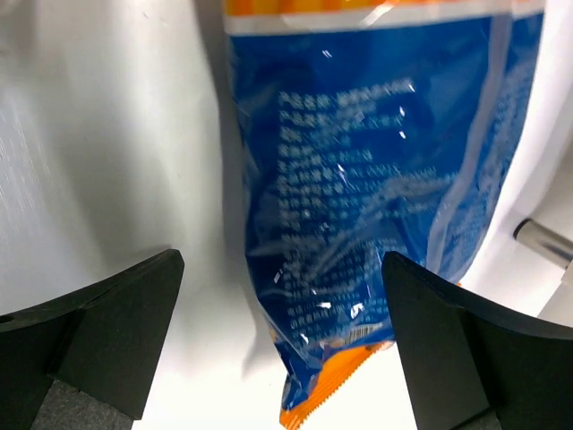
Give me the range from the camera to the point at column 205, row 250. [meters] around 0.164 meters
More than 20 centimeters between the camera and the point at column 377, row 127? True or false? false
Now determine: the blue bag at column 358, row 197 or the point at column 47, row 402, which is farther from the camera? the blue bag at column 358, row 197
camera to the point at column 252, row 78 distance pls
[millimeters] around 106 millimeters
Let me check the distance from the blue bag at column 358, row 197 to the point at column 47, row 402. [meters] around 0.106 meters
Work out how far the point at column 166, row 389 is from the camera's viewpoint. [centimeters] around 20.5 centimeters
